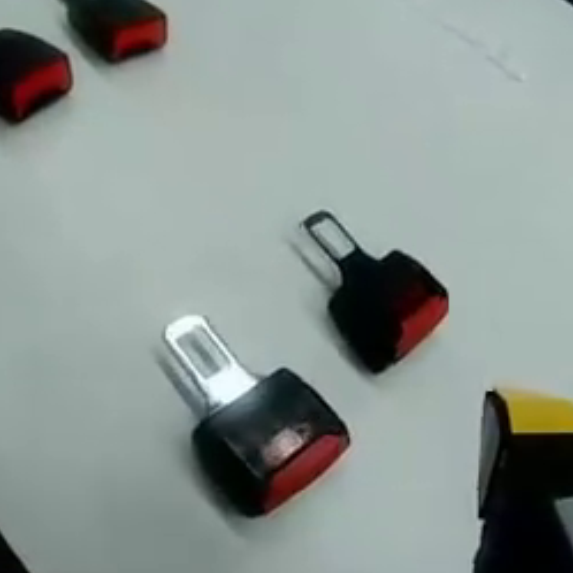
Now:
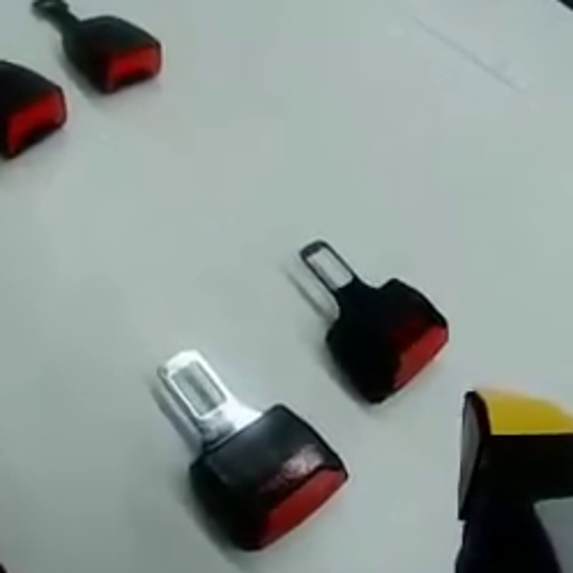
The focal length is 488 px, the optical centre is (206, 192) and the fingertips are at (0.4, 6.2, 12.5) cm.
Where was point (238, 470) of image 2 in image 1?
[242, 434]
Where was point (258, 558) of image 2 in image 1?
[261, 524]
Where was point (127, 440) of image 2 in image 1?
[129, 405]
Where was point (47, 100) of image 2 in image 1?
[53, 67]
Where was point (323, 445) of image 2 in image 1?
[327, 409]
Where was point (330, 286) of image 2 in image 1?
[333, 255]
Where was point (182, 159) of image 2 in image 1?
[187, 130]
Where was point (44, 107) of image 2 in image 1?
[50, 73]
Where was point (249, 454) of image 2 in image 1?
[252, 418]
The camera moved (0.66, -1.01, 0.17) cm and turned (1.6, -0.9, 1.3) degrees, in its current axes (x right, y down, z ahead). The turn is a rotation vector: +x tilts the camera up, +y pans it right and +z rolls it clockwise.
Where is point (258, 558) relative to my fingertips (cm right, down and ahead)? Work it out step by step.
Match in image 1: (261, 524)
Lens distortion: significant, but it mostly cancels in the depth
Corrected for the turn = (261, 524) rotated by (-1.6, 0.9, -1.3) degrees = (278, 544)
Parallax in x = 278 - 258 = 20 px
Pixels from centre = 278 - 206 = 72 px
Depth = (focal length × move right - pixels from centre × move ahead) / parallax = (488 × 0.66 - 72 × 0.17) / 20 = (322.08 - 12.24) / 20 = 309.84 / 20 = 15.5 cm
Right of the camera ≈ 2.1 cm
Down from the camera ≈ 14.7 cm
From the fingertips = (right, down, depth) - fingertips = (2.1, 14.7, 15.5) - (0.4, 6.2, 12.5) = (1.7, 8.5, 3.0) cm
Between the fingers? no
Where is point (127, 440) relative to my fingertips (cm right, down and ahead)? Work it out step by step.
Match in image 1: (129, 405)
Lens distortion: too large to triangulate
Estimated depth ≈ 18.5 cm
Right of the camera ≈ -3.3 cm
Down from the camera ≈ 10.5 cm
From the fingertips = (right, down, depth) - fingertips = (-3.3, 10.5, 18.5) - (0.4, 6.2, 12.5) = (-3.7, 4.3, 6.0) cm
Between the fingers? no
